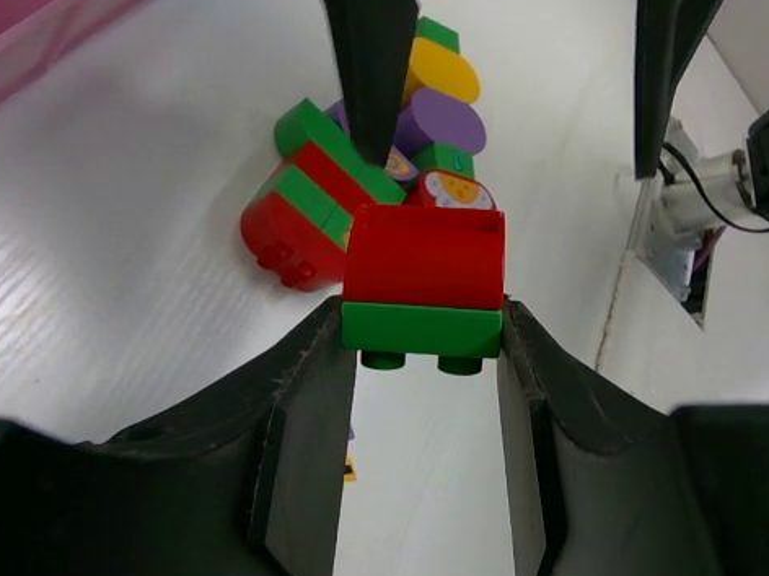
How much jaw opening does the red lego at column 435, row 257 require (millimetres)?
31 mm

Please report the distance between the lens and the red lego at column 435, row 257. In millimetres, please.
129 mm

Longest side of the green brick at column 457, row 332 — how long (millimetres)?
31 mm

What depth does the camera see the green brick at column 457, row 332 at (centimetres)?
12.7 cm

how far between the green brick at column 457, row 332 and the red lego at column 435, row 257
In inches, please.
0.6 in

